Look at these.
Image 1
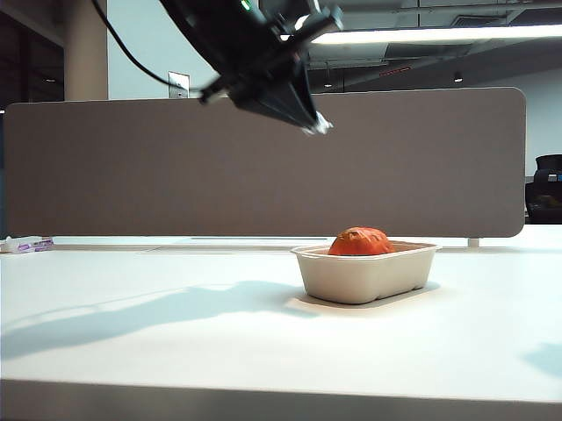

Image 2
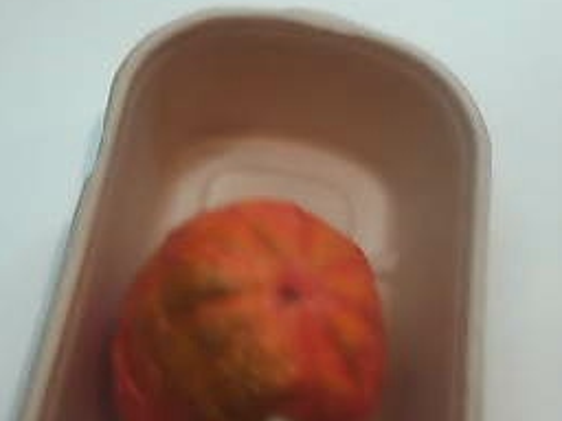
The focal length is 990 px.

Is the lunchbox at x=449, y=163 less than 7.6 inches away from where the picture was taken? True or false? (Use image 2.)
False.
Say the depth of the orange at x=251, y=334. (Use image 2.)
Approx. 9.2 inches.
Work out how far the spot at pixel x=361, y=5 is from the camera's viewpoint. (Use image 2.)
Approx. 14.3 inches.
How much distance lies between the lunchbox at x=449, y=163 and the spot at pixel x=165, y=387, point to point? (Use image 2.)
Approx. 4.4 inches.
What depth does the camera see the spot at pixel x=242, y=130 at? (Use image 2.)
Approx. 12.9 inches.
